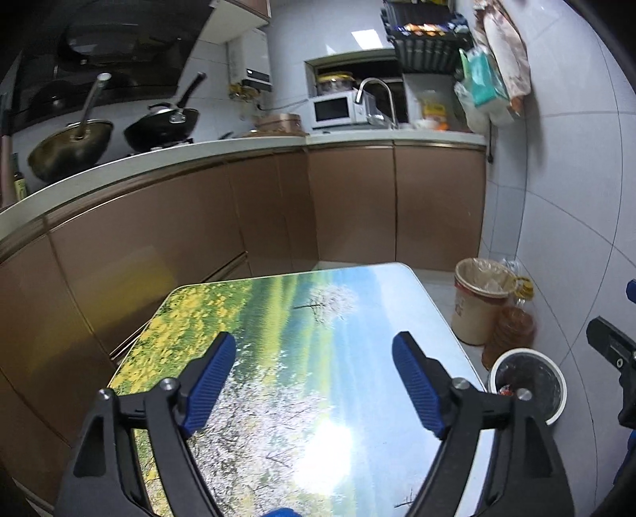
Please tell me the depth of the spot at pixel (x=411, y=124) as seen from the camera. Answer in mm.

1273 millimeters

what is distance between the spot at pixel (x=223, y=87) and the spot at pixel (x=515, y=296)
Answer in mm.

1871 millimeters

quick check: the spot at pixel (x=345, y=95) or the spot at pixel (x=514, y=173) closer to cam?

The spot at pixel (x=514, y=173)

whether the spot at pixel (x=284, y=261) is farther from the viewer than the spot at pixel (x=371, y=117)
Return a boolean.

False

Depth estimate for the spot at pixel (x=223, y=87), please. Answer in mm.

1191 millimeters

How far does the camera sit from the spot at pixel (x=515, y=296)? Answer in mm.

585 millimeters

